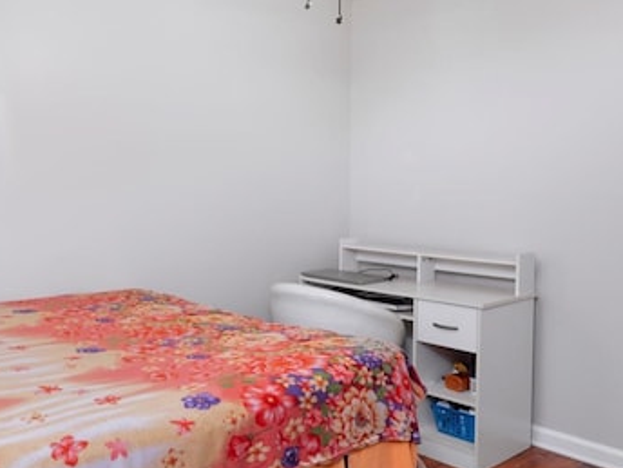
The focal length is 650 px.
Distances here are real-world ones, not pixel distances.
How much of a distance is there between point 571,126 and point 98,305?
7.93ft

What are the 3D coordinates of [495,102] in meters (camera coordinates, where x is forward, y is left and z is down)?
(3.64, -0.97, -0.71)

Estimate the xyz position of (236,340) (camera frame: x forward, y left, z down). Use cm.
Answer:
(213, 25, 35)

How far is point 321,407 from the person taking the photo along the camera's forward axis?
1765 millimetres

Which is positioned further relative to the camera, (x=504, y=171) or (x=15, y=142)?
(x=504, y=171)

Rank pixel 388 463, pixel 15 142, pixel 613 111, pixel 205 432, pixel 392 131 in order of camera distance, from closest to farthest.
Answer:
pixel 205 432 → pixel 388 463 → pixel 15 142 → pixel 613 111 → pixel 392 131

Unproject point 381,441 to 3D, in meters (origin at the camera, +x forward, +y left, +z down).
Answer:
(1.97, -0.20, 0.61)

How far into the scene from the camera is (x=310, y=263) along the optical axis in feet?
13.4

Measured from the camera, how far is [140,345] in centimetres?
203

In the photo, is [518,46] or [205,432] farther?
[518,46]

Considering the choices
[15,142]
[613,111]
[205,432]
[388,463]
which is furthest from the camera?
[613,111]

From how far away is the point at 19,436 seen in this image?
1246 mm

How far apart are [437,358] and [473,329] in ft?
1.49

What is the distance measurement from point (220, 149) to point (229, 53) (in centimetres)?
54

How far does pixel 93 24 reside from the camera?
2977mm

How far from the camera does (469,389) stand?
10.9ft

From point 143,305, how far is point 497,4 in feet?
8.02

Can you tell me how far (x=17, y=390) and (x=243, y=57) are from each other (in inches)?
101

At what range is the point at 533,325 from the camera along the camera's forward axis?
11.4 feet

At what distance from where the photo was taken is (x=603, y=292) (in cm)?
329

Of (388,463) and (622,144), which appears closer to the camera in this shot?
(388,463)

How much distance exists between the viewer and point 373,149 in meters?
4.21

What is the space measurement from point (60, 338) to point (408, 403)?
1.15 metres
